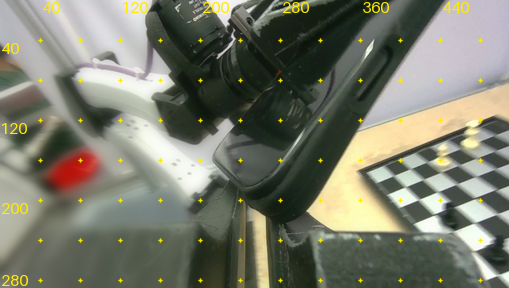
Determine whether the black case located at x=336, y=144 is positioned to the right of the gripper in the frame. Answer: yes
